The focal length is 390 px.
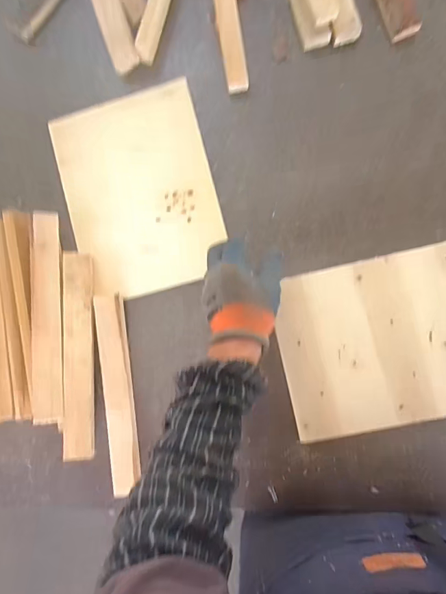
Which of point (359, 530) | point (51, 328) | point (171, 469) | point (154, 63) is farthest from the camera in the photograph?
point (154, 63)

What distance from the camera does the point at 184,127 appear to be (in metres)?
0.62

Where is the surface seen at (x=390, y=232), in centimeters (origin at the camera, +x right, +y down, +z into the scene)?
(24.2, -9.2, 55.5)

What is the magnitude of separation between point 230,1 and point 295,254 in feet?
1.30

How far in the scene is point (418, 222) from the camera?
1.812 feet

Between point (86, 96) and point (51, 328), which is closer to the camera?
point (51, 328)

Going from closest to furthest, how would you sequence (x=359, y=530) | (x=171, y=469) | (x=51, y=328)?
1. (x=171, y=469)
2. (x=359, y=530)
3. (x=51, y=328)

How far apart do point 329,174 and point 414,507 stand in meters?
0.49

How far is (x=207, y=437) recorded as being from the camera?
37.0 cm

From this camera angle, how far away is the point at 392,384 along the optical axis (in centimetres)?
50.9

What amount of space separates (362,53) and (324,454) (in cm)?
59.3

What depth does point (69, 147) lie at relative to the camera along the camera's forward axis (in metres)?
0.64

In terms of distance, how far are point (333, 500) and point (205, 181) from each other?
507mm

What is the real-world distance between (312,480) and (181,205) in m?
0.45

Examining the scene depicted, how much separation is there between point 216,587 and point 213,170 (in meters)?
0.53

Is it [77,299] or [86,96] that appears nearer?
[77,299]

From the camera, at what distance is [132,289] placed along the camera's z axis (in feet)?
1.94

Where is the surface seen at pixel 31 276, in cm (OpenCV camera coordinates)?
(-27.5, -2.8, 57.2)

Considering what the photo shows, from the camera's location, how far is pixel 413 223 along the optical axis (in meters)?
0.55

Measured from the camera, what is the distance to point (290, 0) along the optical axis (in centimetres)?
61.3

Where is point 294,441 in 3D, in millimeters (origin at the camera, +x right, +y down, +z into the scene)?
(105, 213, 544)

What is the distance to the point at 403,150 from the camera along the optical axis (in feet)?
1.83

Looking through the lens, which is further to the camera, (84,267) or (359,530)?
(84,267)
